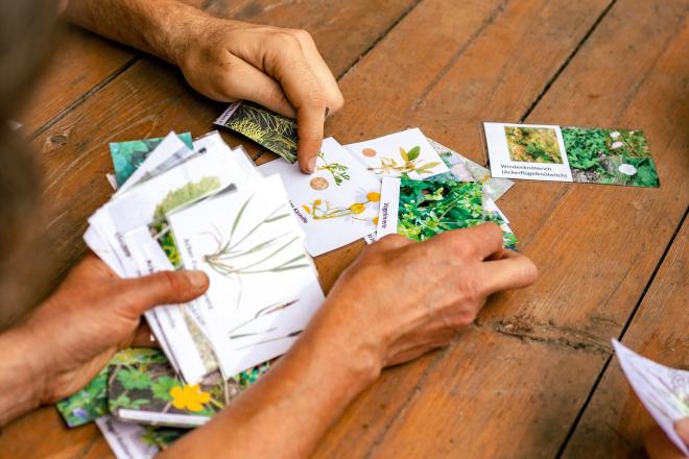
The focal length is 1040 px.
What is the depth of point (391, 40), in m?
0.79
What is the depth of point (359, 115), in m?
0.73
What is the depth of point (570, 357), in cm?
61.3
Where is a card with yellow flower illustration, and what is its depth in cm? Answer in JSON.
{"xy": [170, 393], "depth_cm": 56.8}
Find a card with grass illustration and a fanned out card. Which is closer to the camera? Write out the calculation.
Card with grass illustration: pixel (246, 269), depth ≈ 60.1 cm
Fanned out card: pixel (569, 154), depth ≈ 71.9 cm
Comparison: 60.1 < 71.9
Closer: card with grass illustration
